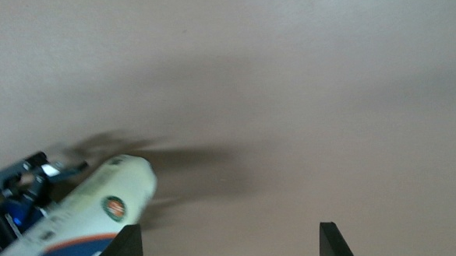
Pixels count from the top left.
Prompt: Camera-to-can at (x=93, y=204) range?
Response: I'd estimate 284 millimeters.

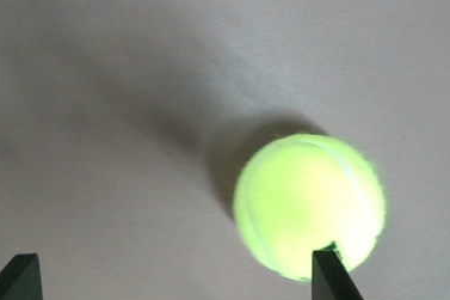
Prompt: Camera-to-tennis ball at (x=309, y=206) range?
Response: I'd estimate 181 millimeters.

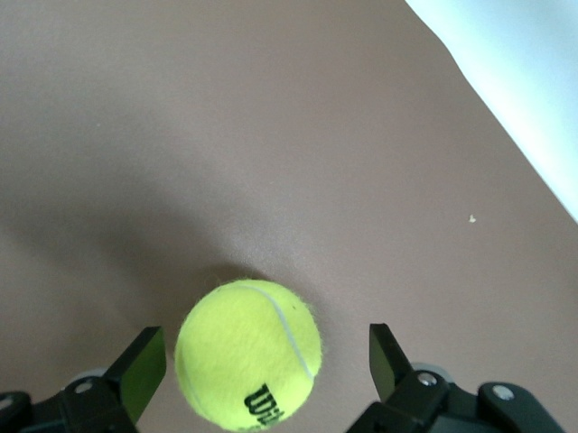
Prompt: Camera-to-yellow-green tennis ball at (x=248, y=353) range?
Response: I'd estimate 131 millimeters.

